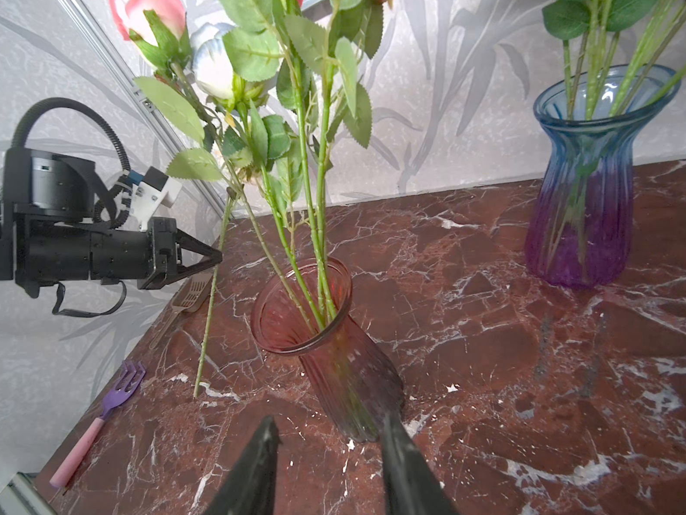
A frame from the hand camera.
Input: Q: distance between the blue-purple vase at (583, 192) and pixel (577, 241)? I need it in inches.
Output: Roughly 2.4 inches.
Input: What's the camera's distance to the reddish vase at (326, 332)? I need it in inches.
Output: 8.9 inches from the camera.
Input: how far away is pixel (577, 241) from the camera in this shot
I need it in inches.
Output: Depth: 14.4 inches.
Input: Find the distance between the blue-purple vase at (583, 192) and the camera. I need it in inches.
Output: Somewhere near 13.1 inches.
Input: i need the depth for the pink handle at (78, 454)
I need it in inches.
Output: That's 19.4 inches.
